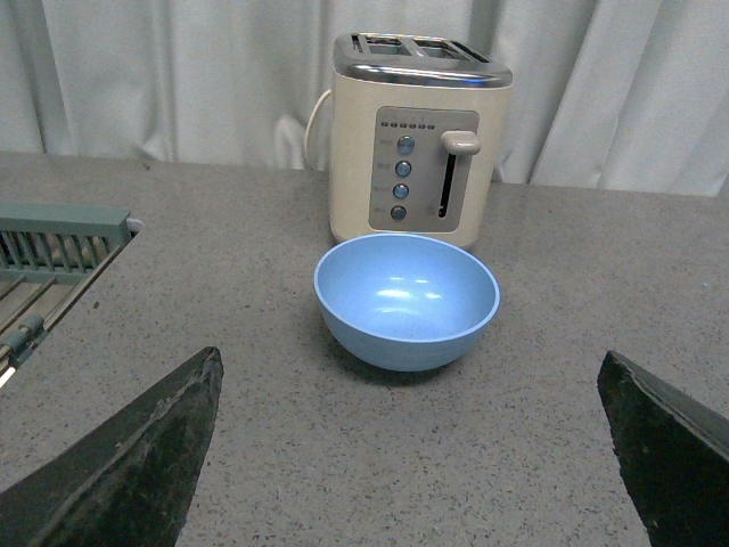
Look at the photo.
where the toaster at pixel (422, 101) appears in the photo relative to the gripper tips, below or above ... above
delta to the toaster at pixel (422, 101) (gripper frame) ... right 38 millimetres / up 7 millimetres / forward 320 millimetres
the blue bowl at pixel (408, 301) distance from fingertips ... 303 millimetres
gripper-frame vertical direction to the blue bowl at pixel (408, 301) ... down
